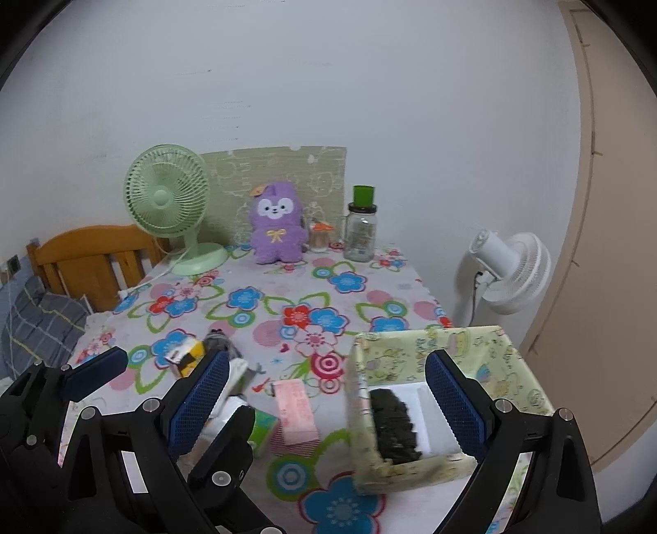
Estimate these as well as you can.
Query: Measured horizontally, which side edge of the photo is a longer distance from the white fan at (516,265): right or left?
A) left B) right
Result: A)
Query: Suppose someone exchanges the positions of the white fan at (516,265) and the purple plush at (279,236); where would the purple plush at (279,236) sit relative to the white fan at (516,265) in the photo, left or right?
A) right B) left
Result: A)
